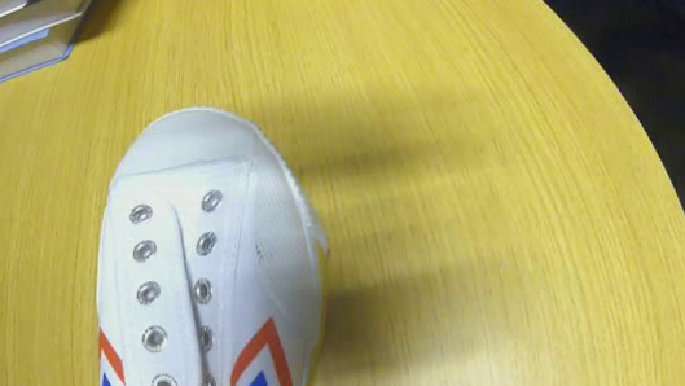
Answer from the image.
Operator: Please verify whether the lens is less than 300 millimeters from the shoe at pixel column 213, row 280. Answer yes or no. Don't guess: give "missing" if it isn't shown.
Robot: Yes.
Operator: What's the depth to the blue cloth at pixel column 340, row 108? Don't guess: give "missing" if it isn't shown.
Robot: missing
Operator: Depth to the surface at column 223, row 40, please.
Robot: 268 millimeters.
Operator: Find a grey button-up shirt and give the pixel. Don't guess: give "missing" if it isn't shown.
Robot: missing
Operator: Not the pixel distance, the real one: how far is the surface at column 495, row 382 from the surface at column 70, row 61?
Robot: 375 millimeters.
